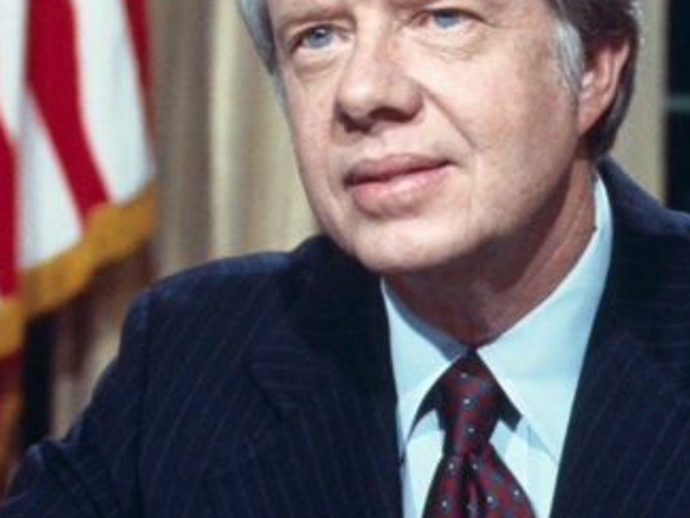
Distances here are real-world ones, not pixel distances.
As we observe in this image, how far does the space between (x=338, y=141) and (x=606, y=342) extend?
0.93 feet

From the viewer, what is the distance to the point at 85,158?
3569 mm

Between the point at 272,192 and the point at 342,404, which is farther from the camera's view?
the point at 272,192

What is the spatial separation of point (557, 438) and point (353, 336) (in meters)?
0.22

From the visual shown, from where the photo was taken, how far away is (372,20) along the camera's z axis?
1876 mm

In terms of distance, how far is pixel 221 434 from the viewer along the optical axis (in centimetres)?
203

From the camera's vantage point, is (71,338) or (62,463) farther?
(71,338)

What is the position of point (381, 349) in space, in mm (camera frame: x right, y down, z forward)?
(32, 80, 2037)

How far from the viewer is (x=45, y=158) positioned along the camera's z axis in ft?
11.8

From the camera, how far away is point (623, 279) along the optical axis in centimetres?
200

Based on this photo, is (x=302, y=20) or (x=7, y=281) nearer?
(x=302, y=20)

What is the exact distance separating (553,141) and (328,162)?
192mm

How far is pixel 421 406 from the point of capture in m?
2.00

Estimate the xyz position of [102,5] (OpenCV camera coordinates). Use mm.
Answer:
(-373, -391, 3562)

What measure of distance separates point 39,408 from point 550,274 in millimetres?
2047

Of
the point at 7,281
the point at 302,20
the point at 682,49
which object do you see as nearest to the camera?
the point at 302,20

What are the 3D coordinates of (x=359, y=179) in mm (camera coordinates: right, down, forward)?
(12, -66, 1890)

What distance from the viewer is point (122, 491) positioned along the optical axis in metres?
2.05

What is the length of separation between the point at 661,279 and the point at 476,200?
0.69 feet

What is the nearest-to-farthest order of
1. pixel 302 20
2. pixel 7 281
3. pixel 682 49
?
1. pixel 302 20
2. pixel 7 281
3. pixel 682 49

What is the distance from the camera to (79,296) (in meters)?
3.80

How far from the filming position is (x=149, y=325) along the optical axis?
214 centimetres

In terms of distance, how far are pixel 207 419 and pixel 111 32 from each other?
5.28 ft
